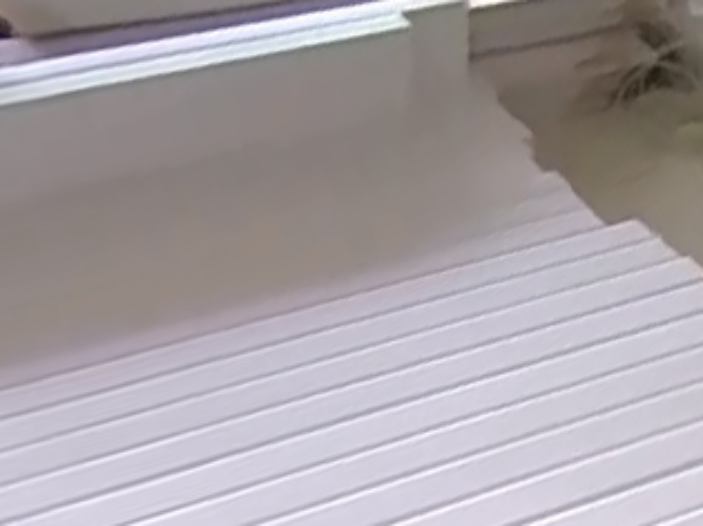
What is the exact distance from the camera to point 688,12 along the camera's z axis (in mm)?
768

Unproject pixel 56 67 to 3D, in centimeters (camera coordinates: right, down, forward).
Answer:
(-14.0, -9.4, 62.4)

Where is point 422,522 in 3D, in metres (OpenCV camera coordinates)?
(0.025, 0.089, 0.439)

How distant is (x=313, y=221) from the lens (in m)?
0.737

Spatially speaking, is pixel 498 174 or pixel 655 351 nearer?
pixel 655 351

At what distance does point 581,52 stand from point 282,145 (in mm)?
179

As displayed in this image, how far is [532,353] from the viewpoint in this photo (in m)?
0.497

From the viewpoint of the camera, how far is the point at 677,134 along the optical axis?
0.735 m

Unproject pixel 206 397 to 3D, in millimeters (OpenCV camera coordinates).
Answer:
(-54, 51, 488)

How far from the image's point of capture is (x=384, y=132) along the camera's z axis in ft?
2.293

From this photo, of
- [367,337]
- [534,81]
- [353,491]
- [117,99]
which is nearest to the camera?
[353,491]

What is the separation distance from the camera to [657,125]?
0.738 m

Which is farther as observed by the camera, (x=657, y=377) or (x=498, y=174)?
(x=498, y=174)

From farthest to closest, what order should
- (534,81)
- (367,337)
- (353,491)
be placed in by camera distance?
(534,81)
(367,337)
(353,491)

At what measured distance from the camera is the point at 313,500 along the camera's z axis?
44.9cm

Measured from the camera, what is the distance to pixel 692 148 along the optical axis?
728mm

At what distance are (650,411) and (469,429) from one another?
0.068m

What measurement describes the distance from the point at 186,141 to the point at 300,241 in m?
0.127

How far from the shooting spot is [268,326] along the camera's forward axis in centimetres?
52.0

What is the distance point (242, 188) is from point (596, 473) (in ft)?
1.041

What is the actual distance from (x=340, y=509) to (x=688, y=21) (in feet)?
1.487

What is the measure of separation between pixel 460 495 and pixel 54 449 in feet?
0.481
